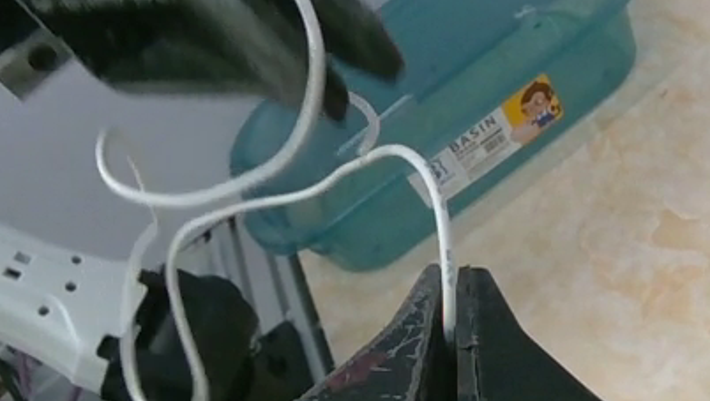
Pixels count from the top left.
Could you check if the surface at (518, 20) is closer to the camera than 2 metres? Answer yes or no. Yes.
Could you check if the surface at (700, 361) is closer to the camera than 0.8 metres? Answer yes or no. Yes.
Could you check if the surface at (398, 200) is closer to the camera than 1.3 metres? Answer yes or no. Yes.
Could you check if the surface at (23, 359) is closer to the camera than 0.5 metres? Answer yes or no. No.
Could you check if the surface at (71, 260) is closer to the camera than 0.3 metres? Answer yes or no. No.
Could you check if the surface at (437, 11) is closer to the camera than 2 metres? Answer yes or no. Yes.
